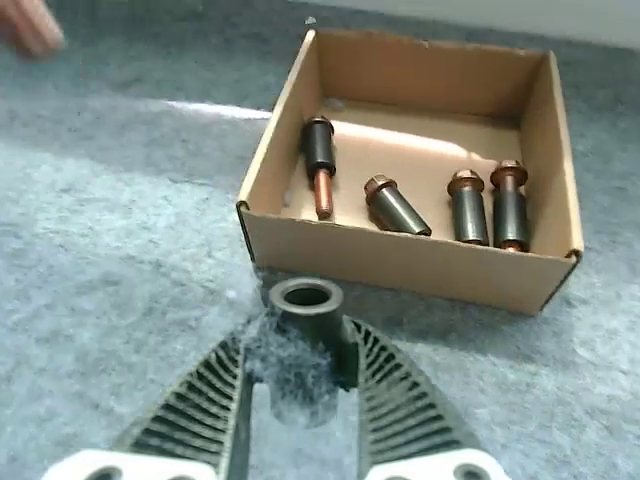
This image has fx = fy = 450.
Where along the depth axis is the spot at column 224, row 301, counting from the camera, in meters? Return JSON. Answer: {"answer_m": 0.233}
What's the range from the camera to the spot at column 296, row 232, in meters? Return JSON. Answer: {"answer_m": 0.210}
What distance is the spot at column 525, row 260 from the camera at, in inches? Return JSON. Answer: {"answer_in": 7.5}
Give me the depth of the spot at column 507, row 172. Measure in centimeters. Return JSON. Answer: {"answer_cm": 26.1}
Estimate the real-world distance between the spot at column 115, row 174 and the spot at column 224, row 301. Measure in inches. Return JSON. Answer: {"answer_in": 4.9}
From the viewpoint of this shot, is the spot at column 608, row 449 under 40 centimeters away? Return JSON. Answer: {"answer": true}
